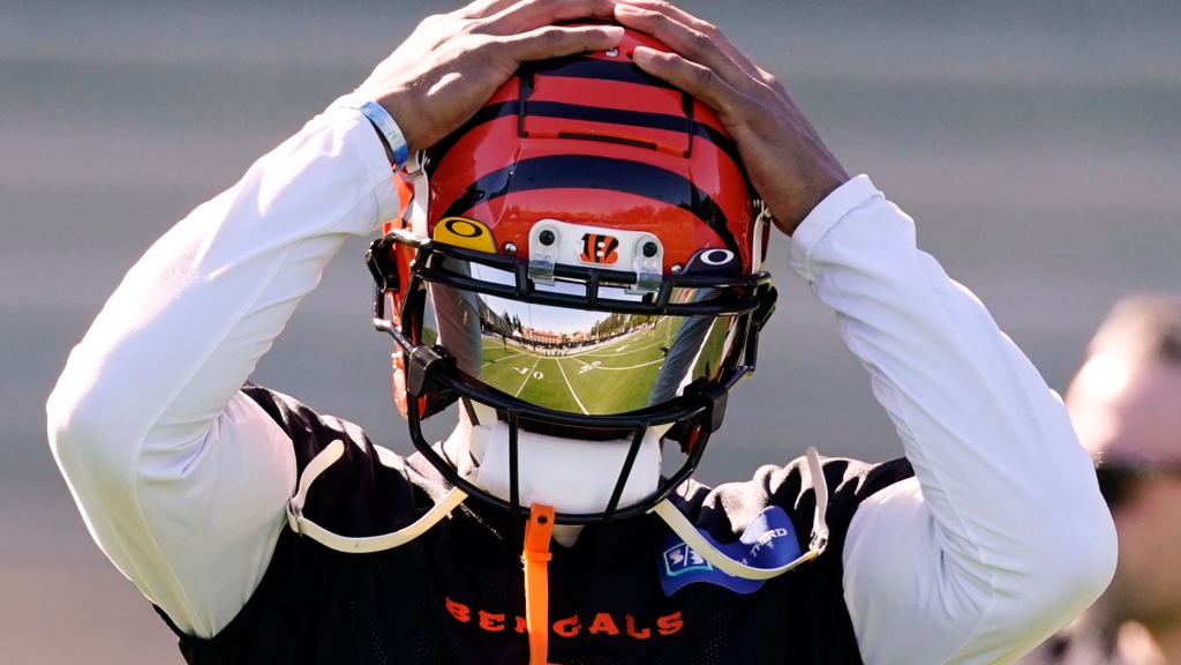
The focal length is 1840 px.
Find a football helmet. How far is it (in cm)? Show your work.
Location: (576, 268)
Edges: (501, 506), (649, 37)
Size in the image = √((649 − 501)² + (506 − 37)²) = 492 px
True size ≈ 32.8 cm
Depth = focal length × true size / size in the image = 1840 × 32.8 / 492 = 122.7 cm
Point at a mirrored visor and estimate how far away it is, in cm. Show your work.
Location: (574, 346)
Edges: (423, 330), (723, 364)
Size in the image = √((723 − 423)² + (364 − 330)²) = 302 px
True size ≈ 20.3 cm
Depth = focal length × true size / size in the image = 1840 × 20.3 / 302 = 123.7 cm
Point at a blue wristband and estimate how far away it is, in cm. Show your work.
Location: (380, 124)
Edges: (350, 95), (408, 156)
Size in the image = √((408 − 350)² + (156 − 95)²) = 84 px
True size ≈ 5.6 cm
Depth = focal length × true size / size in the image = 1840 × 5.6 / 84 = 122.7 cm
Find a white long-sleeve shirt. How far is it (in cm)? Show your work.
Location: (857, 258)
Edges: (72, 358), (1089, 473)
Size in the image = √((1089 − 72)² + (473 − 358)²) = 1023 px
True size ≈ 66.9 cm
Depth = focal length × true size / size in the image = 1840 × 66.9 / 1023 = 120.3 cm
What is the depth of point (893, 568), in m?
1.25
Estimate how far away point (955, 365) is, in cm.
121.0
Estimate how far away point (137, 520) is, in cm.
115.9
